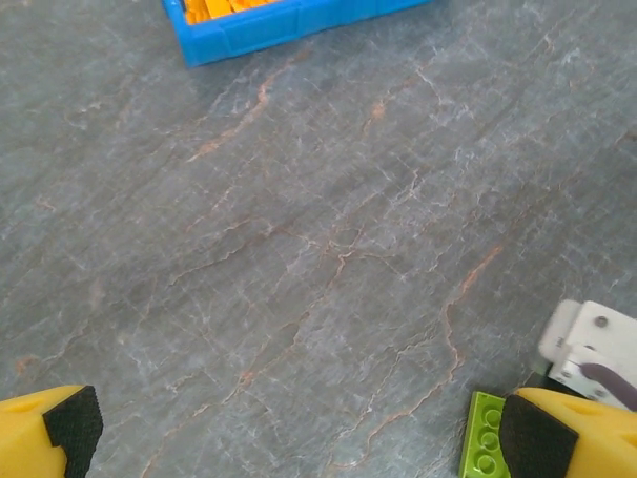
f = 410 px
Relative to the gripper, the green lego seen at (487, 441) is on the right.
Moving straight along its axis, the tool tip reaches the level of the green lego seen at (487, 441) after 141 mm.
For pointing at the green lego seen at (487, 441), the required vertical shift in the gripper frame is down.
